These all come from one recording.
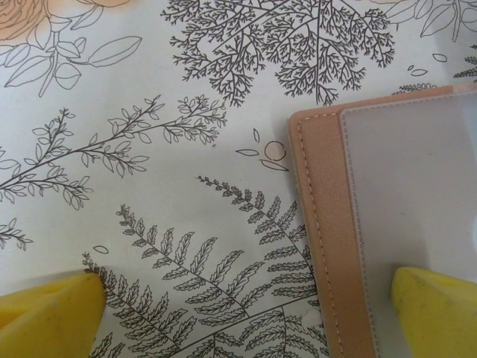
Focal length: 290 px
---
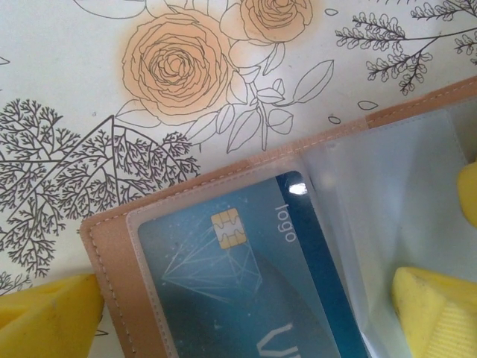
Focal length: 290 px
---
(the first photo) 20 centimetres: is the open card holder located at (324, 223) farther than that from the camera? nope
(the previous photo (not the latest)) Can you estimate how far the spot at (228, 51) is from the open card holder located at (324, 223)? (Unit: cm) 7.0 centimetres
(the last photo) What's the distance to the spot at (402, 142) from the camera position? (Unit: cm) 9.9 centimetres
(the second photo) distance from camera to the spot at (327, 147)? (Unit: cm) 9.8 centimetres
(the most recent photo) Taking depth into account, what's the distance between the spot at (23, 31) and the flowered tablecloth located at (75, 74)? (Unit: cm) 2.4 centimetres
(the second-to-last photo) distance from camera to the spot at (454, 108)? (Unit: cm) 10.1 centimetres
